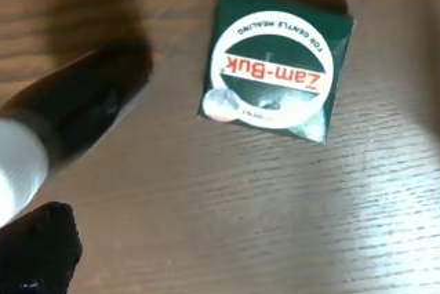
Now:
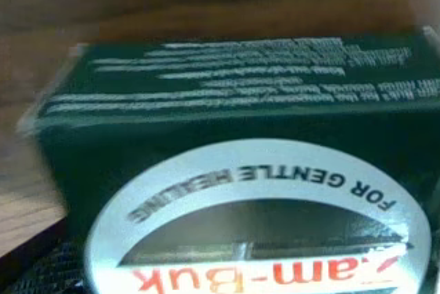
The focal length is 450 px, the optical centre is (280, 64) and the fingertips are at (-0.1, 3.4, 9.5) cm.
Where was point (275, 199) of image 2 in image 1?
[285, 37]
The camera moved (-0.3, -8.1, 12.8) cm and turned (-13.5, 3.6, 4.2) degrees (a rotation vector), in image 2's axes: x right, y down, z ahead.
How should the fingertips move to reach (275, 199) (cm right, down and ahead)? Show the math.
Same point in image 1: (285, 37)
Lens distortion: small
Without the rotation = (285, 37) rotated by (13.5, -3.6, -4.2) degrees = (250, -72)
Parallax in y = -72 - 199 = -271 px
Pixels from centre = -72 - 64 = -136 px
Depth = (focal length * move down - pixels from centre * move ahead) / parallax = (450 * (-8.1) - (-136) * 12.8) / (-271) = (-3645 - (-1740.8)) / (-271) = -1904.2 / (-271) = 7.0 cm
Right of the camera = (x - centre x) * depth / focal length = (275 - 280) * 7.0 / 450 = -0.1 cm
Down from the camera = (y - centre y) * depth / focal length = (199 - 64) * 7.0 / 450 = 2.1 cm
From the fingertips = (right, down, depth) - fingertips = (-0.1, 2.1, 7.0) - (-0.1, 3.4, 9.5) = (0.0, -1.3, -2.5) cm
Between the fingers? no
